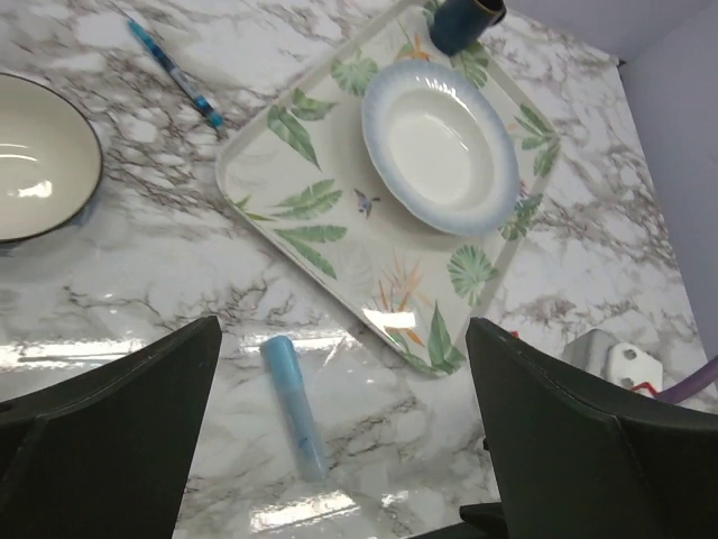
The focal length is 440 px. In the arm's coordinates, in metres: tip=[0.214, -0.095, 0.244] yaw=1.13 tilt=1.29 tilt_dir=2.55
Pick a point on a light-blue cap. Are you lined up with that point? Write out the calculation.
Light-blue cap: at (277, 350)
Spot straight below the gripper: (219, 396)
Error right in the picture ≈ 0.041 m
Error up in the picture ≈ 0.037 m
Picture right, in the arm's axes = (cos(yaw), sin(yaw)) = (cos(1.13), sin(1.13)) = (0.427, 0.904)
Picture up, in the arm's axes = (-sin(yaw), cos(yaw)) = (-0.904, 0.427)
Move = error right · picture right + error up · picture up = 0.041 · (0.427, 0.904) + 0.037 · (-0.904, 0.427) = (-0.016, 0.053) m
Goal = tip + move = (0.214, -0.095) + (-0.016, 0.053) = (0.198, -0.042) m
Distance to move = √((-0.016)² + 0.053²) = 0.055 m
Lined up (within 0.02 m)? 0.055 ≥ 0.02, so no
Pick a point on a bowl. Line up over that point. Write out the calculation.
Bowl: at (440, 146)
Spot straight below the gripper: (219, 396)
Error right in the picture ≈ 0.211 m
Error up in the picture ≈ 0.286 m
Picture right, in the arm's axes = (cos(yaw), sin(yaw)) = (cos(1.13), sin(1.13)) = (0.427, 0.904)
Picture up, in the arm's axes = (-sin(yaw), cos(yaw)) = (-0.904, 0.427)
Move = error right · picture right + error up · picture up = 0.211 · (0.427, 0.904) + 0.286 · (-0.904, 0.427) = (-0.168, 0.313) m
Goal = tip + move = (0.214, -0.095) + (-0.168, 0.313) = (0.046, 0.218) m
Distance to move = √((-0.168)² + 0.313²) = 0.355 m
Lined up already (within 0.02 m)? 0.355 ≥ 0.02, so no
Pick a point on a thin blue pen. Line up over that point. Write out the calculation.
Thin blue pen: at (213, 117)
Spot straight below the gripper: (219, 396)
Error right in the picture ≈ -0.037 m
Error up in the picture ≈ 0.241 m
Picture right, in the arm's axes = (cos(yaw), sin(yaw)) = (cos(1.13), sin(1.13)) = (0.427, 0.904)
Picture up, in the arm's axes = (-sin(yaw), cos(yaw)) = (-0.904, 0.427)
Move = error right · picture right + error up · picture up = -0.037 · (0.427, 0.904) + 0.241 · (-0.904, 0.427) = (-0.234, 0.069) m
Goal = tip + move = (0.214, -0.095) + (-0.234, 0.069) = (-0.020, -0.026) m
Distance to move = √((-0.234)² + 0.069²) = 0.244 m
Lined up already (within 0.02 m)? 0.244 ≥ 0.02, so no
